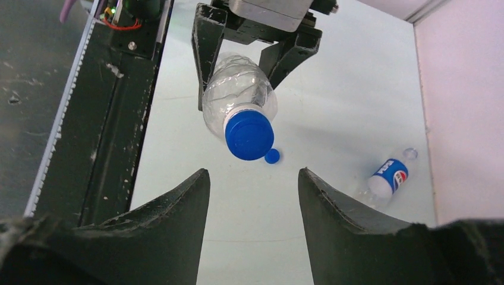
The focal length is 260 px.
<question>Tearing strips off a print of this image starting at its top, which of the blue-red-white Pepsi label @ (x=393, y=170) or the bottle @ (x=238, y=100) is torn away first?</question>
<answer>the bottle</answer>
<question>Knock the blue-red-white Pepsi label @ (x=393, y=170) into the blue cap @ (x=249, y=130): which way does the blue cap @ (x=249, y=130) go on camera, right or left?</question>
<answer>left</answer>
<question>If someone blew on the blue-red-white Pepsi label @ (x=393, y=170) from the side facing away from the middle of the photo, which way would it drift in the image, right or left?</question>
<answer>left</answer>
